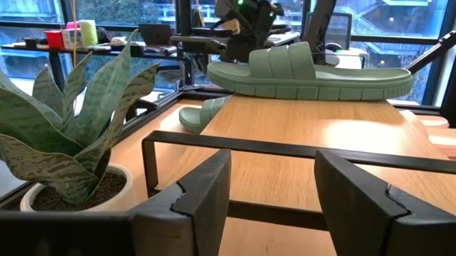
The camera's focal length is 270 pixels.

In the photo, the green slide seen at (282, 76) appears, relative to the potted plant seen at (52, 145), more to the right.
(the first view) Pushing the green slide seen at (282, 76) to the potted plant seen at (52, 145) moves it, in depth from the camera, closer
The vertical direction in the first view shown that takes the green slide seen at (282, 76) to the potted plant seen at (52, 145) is down.
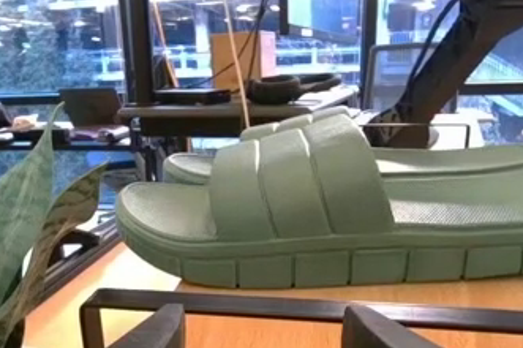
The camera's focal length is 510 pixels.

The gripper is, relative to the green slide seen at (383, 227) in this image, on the left.
